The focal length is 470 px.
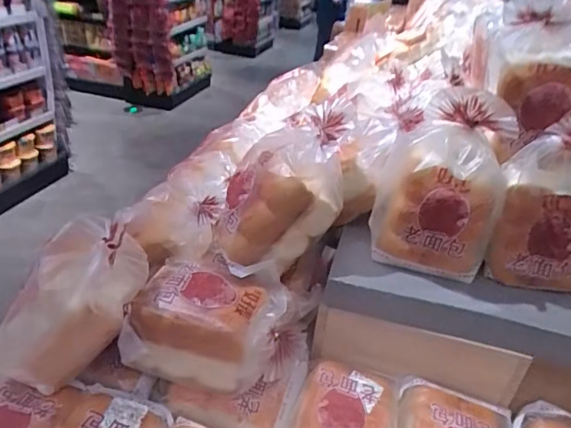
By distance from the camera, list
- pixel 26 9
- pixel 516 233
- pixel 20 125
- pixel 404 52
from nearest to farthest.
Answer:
pixel 516 233, pixel 404 52, pixel 26 9, pixel 20 125

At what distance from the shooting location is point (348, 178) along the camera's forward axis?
73.0 centimetres

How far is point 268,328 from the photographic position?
62.8cm

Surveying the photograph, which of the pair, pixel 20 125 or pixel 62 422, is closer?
pixel 62 422

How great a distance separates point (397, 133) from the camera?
2.312 ft

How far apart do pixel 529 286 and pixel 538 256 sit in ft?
0.169

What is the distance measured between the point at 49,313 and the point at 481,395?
595mm

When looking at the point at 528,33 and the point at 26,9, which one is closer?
the point at 528,33

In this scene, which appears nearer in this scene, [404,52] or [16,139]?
[404,52]

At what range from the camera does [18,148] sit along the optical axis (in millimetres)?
2273

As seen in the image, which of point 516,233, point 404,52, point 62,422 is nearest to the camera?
point 62,422

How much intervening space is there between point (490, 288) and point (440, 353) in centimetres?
11.9

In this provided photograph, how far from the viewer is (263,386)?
0.636 meters

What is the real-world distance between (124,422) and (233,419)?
138 millimetres

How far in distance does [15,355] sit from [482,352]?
61.4 centimetres

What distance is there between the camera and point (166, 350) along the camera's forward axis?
0.616 meters

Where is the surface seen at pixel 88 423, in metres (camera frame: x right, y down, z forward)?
(-0.246, 0.262, 0.581)

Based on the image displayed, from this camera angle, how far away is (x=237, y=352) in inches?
23.31

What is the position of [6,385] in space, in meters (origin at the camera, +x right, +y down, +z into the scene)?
(-0.363, 0.224, 0.606)

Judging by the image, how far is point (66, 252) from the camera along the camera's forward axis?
54.5 cm

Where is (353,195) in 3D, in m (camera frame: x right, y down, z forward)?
(0.109, -0.030, 0.743)

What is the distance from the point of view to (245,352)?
59.3 cm

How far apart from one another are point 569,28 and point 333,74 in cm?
60.3
